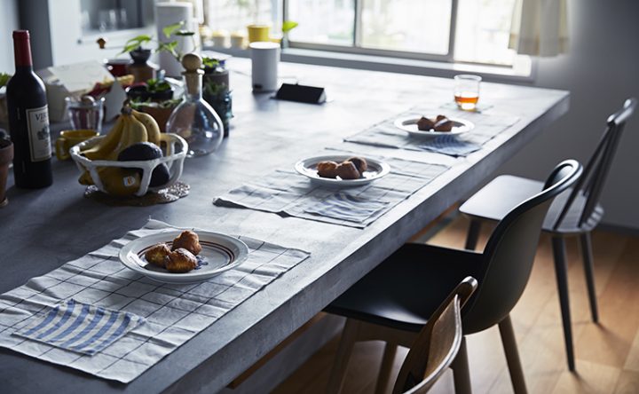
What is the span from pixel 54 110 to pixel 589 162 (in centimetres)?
171

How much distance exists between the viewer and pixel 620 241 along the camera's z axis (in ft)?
12.3

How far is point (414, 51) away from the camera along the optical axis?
4402 mm

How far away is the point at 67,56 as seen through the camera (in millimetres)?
4152

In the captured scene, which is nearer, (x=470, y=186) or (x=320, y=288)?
(x=320, y=288)

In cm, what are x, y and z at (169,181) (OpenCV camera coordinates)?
(-31, -3, 163)

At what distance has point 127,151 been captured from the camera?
1.56m

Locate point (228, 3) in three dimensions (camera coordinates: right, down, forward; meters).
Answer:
(-0.56, -1.18, 4.84)

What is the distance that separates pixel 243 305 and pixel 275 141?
1004 millimetres

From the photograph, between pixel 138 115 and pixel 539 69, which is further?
pixel 539 69

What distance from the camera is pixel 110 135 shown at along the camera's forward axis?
5.46 feet

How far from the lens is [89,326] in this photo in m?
1.06

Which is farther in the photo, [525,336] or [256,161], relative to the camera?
[525,336]

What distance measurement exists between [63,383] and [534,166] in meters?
3.40

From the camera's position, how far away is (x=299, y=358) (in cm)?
263

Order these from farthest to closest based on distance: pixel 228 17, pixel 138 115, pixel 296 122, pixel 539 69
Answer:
pixel 228 17 > pixel 539 69 > pixel 296 122 > pixel 138 115

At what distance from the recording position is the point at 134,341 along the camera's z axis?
103 centimetres

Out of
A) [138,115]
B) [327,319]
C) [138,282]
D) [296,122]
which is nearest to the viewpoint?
[138,282]

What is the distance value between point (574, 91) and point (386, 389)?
7.42 ft

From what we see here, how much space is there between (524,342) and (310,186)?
1.43 meters

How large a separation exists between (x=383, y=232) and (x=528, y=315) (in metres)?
1.71

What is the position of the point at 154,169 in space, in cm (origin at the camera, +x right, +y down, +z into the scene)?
(-33, -6, 160)

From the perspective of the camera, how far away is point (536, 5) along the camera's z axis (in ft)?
12.3
